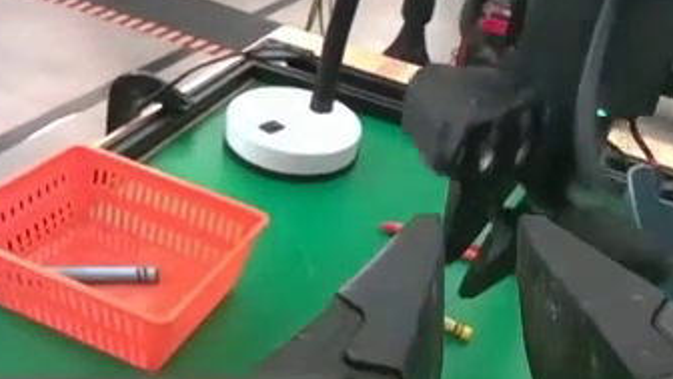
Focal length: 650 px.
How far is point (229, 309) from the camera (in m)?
0.420
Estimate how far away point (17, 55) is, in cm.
231.9
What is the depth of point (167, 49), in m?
2.611
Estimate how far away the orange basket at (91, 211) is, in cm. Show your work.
True size: about 11.7 cm
Opposite edges: (56, 328), (129, 163)
Size in the image = sqrt((129 - 56)^2 + (328 - 163)^2) = 180 px
Distance = focal length * true size / size in the image = 650 * 11.7 / 180 = 42.2 cm
